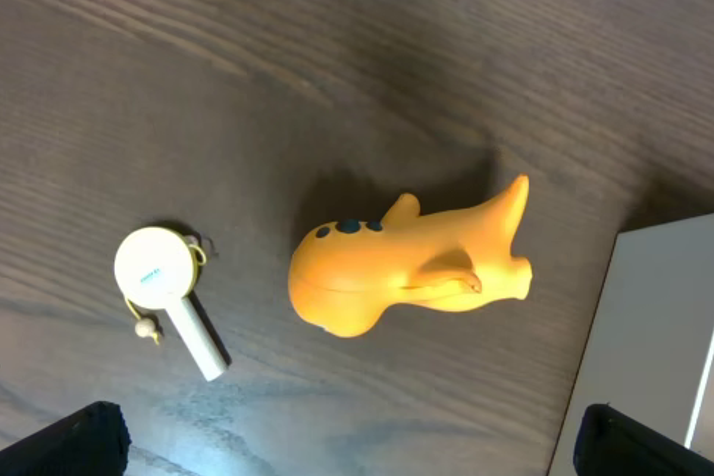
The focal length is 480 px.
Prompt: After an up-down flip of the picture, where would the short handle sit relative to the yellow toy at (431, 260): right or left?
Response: Left.

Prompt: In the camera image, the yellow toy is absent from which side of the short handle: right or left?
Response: Left.

